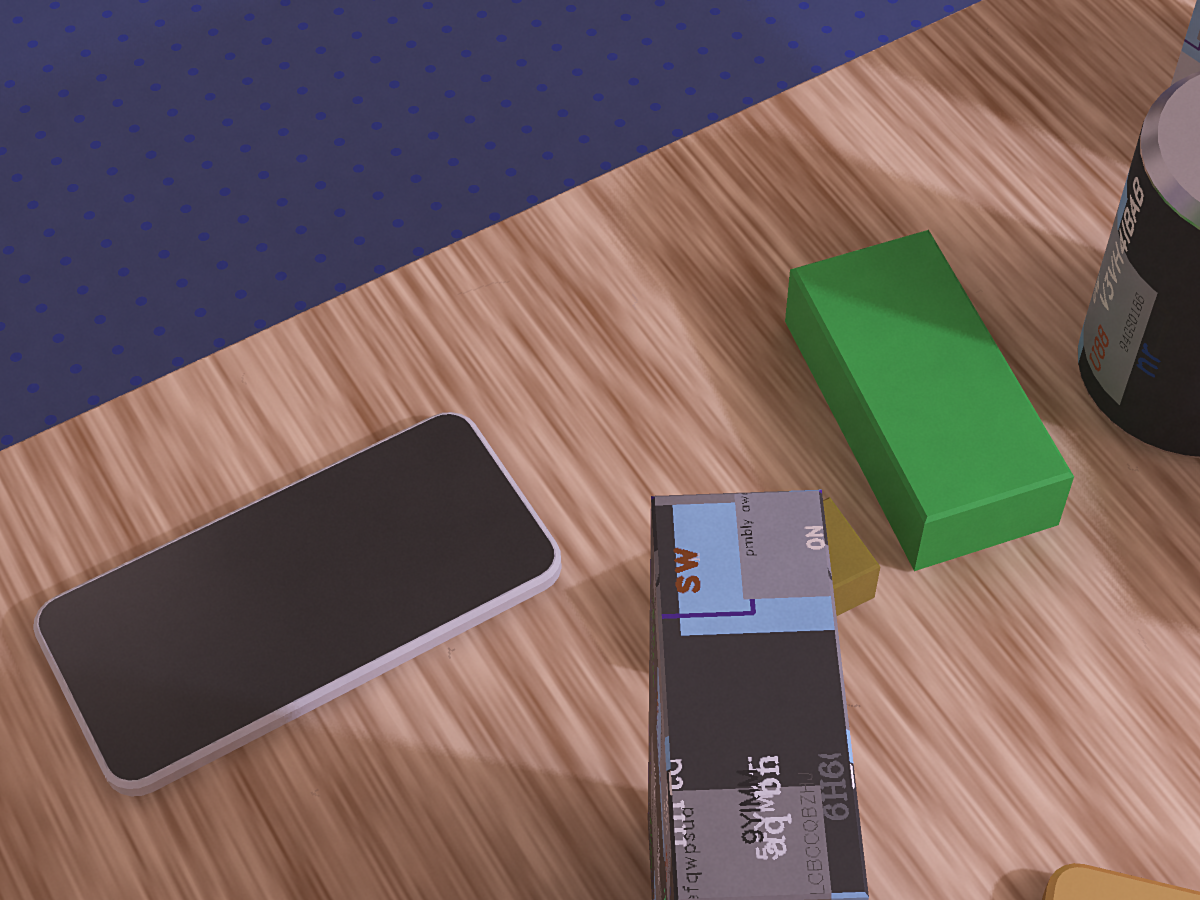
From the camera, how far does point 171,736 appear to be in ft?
1.93

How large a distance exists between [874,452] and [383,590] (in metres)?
0.16

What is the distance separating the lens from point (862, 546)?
607 mm

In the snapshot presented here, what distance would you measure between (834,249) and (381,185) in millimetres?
877

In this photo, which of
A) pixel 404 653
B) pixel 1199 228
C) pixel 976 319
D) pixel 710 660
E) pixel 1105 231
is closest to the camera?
pixel 710 660

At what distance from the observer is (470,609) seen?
611 millimetres

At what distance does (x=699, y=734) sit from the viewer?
1.328 feet

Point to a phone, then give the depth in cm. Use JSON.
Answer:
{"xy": [293, 601], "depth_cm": 61.3}

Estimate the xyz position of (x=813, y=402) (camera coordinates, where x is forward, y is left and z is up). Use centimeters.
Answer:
(66.3, -7.1, 1.6)

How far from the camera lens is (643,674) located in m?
0.61

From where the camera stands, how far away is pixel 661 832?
0.45m

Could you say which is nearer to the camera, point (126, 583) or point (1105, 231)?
point (126, 583)

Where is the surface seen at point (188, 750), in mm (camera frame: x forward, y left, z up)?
(585, 120, -88)

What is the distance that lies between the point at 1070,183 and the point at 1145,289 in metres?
0.12

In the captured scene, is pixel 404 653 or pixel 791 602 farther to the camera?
pixel 404 653

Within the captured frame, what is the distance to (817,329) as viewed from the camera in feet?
2.13

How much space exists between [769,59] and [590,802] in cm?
110.7

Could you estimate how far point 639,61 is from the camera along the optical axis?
1.60m
